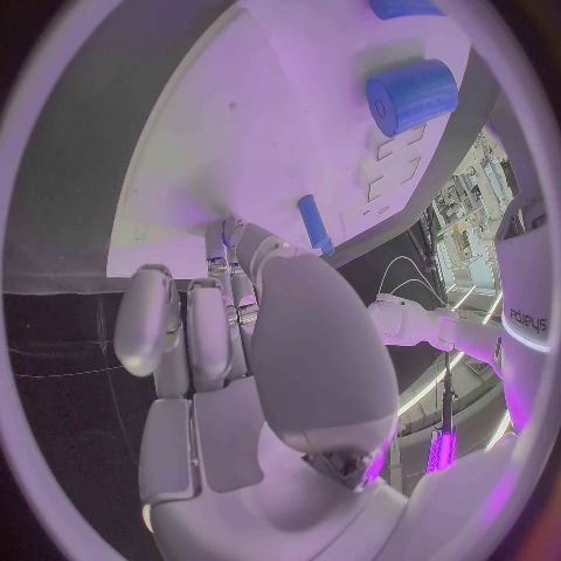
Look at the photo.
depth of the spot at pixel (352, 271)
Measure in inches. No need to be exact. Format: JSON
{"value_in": 27}

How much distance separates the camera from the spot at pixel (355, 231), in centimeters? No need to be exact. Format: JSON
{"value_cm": 31}

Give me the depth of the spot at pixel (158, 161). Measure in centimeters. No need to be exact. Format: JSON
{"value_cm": 7}

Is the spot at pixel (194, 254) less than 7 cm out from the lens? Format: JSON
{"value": false}

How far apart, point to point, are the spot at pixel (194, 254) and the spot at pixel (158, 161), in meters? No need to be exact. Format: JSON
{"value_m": 0.12}

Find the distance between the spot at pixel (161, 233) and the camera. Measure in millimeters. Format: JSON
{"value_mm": 126}

